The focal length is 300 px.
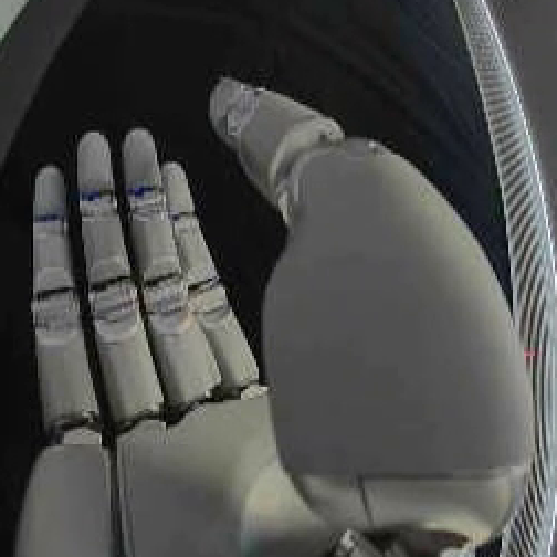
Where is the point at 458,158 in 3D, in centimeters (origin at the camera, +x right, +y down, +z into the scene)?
(67.6, -33.7, 95.8)

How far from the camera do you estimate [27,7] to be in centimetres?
14.4

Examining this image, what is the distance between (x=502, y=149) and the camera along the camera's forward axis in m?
1.15

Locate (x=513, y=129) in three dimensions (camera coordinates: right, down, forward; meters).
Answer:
(1.158, -0.533, 1.114)

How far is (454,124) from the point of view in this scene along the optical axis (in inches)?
38.92

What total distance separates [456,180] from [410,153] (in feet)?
0.85

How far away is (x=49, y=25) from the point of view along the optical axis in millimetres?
192

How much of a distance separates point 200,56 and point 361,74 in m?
0.48

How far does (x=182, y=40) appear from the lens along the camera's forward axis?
52.0cm

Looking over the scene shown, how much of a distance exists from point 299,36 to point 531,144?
3.938 ft

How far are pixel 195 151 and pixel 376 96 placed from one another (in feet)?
1.87

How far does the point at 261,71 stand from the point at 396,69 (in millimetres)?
546

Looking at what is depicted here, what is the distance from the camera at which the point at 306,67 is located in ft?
2.18

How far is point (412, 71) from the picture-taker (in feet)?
2.98

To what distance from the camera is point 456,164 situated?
3.082 feet

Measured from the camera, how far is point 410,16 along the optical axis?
1.01m

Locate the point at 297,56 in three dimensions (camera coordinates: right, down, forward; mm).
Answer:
(51, -441, 658)
